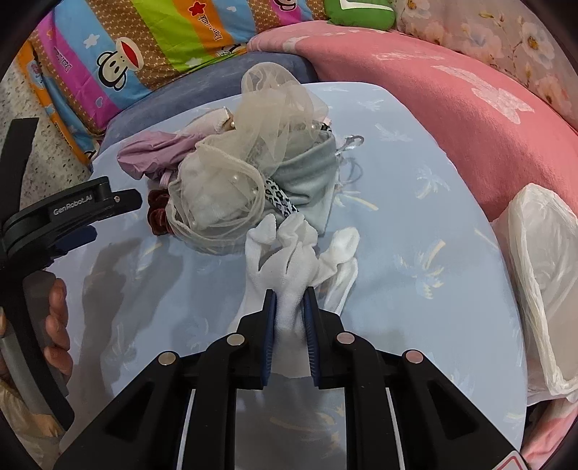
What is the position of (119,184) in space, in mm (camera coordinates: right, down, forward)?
(-277, -95, 276)

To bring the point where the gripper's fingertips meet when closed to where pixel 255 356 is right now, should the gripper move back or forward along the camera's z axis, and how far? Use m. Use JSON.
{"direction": "back", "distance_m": 0.058}

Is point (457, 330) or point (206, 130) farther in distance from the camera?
point (206, 130)

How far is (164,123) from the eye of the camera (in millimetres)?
373

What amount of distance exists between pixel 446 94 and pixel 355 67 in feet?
0.770

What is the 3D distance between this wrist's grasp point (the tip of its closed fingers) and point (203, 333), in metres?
0.071

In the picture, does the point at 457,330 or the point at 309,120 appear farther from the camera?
the point at 309,120

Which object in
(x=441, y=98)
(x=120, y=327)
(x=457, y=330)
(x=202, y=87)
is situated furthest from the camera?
(x=202, y=87)

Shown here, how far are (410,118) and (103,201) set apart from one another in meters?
0.362

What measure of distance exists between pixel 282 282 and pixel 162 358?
0.221 feet

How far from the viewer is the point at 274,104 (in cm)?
15.7

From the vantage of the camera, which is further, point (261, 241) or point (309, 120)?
point (309, 120)

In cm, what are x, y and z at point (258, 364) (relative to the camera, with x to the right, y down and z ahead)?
(-1.1, 4.1, 6.8)

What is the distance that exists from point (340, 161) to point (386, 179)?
5.0cm

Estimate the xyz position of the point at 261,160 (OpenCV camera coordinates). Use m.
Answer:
(-0.020, -0.057, 0.145)

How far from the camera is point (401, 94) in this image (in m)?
0.316

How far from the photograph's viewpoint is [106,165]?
0.348 metres

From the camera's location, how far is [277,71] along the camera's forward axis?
164 millimetres

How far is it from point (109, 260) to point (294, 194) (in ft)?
0.727

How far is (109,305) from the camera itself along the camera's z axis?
0.166 metres

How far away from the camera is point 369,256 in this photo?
0.509 feet

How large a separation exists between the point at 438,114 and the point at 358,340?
396 mm

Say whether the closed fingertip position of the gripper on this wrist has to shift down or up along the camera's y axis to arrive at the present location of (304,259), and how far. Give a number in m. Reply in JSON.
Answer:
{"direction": "up", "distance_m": 0.028}

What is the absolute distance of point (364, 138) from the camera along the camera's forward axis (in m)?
0.227

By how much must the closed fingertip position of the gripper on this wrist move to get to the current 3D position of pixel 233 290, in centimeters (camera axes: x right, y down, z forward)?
(-4.3, -0.2, 2.8)

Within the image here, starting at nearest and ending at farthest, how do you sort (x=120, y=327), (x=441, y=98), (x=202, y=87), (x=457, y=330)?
(x=457, y=330) < (x=120, y=327) < (x=441, y=98) < (x=202, y=87)

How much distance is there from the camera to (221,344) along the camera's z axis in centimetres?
7.2
